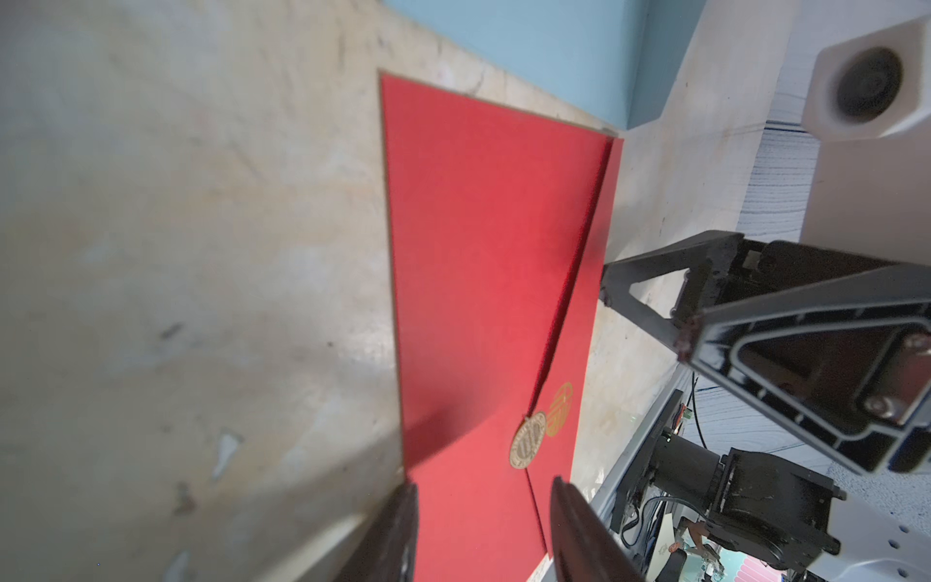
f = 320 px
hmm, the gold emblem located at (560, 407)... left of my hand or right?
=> right
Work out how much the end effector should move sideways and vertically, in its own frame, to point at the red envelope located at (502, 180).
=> right: 0.7 cm, then up: 7.8 cm
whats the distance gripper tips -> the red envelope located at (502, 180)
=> 8.2 cm
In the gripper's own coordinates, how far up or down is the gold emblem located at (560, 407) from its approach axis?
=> down: 2.0 cm
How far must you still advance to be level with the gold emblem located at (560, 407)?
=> 5.6 cm
